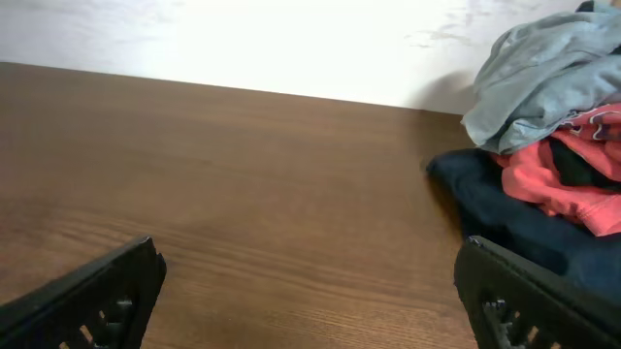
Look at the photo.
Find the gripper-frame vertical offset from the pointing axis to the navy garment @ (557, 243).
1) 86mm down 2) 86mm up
1
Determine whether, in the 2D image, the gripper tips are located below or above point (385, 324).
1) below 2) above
2
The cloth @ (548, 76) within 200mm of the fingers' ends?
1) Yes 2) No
2
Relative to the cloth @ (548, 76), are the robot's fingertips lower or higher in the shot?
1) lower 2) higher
1
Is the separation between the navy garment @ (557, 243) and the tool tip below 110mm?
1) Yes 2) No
2
